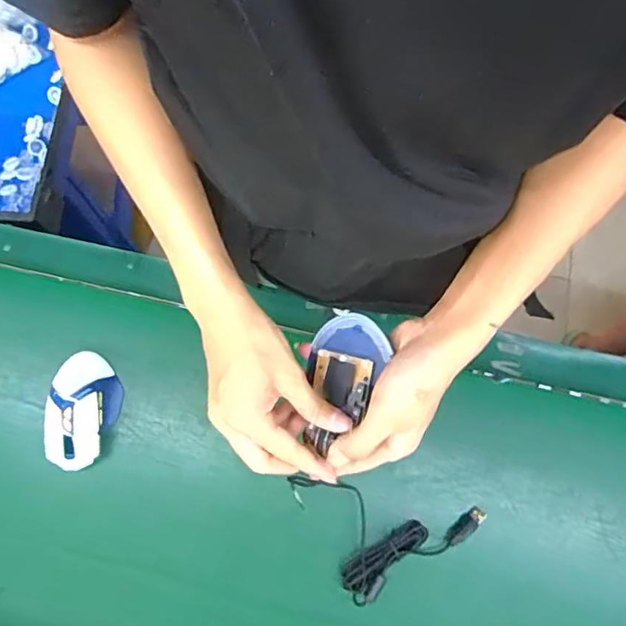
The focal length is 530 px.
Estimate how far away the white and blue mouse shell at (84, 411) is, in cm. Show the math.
Edge pixels: (105, 358), (53, 464)
Actual size ≈ 12.8 cm
Size in the image = √((105 − 53)² + (464 − 358)²) = 118 px
Distance = focal length × actual size ÷ size in the image = 530 × 12.8 ÷ 118 = 57.5 cm
